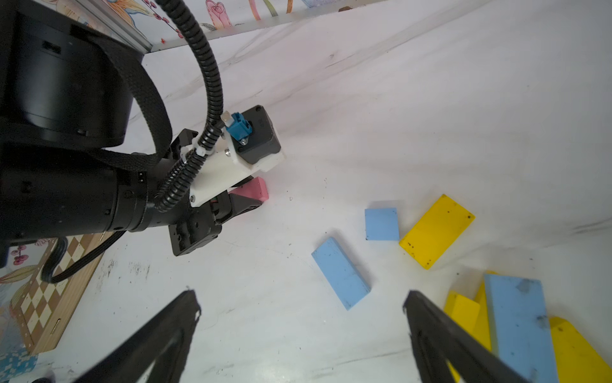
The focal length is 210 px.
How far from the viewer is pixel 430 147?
9.01 inches

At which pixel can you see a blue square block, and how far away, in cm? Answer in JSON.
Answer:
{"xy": [382, 223], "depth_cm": 21.3}

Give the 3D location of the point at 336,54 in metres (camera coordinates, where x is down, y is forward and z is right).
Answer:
(-0.175, 0.310, 0.056)

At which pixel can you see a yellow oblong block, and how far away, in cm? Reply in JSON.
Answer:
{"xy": [436, 231], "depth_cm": 19.3}

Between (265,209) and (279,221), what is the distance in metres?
0.026

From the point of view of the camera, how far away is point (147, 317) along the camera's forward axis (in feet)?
1.016

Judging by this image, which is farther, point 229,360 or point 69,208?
point 229,360

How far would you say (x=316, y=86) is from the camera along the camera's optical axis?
0.308 m

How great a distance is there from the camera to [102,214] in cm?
13.6

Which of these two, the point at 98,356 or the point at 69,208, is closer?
the point at 69,208

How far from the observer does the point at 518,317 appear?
0.149 metres

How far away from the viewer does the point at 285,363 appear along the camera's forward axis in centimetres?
22.5

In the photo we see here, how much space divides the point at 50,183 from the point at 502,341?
297 mm

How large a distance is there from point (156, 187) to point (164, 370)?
4.57 inches

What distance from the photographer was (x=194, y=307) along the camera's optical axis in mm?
96

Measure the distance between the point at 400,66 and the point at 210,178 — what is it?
257 mm

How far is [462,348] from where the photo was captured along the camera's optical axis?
0.211 ft

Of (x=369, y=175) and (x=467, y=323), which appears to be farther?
(x=369, y=175)

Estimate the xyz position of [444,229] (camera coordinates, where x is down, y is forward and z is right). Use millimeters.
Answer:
(38, 191, 131)

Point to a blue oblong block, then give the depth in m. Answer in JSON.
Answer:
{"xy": [340, 272], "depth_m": 0.215}
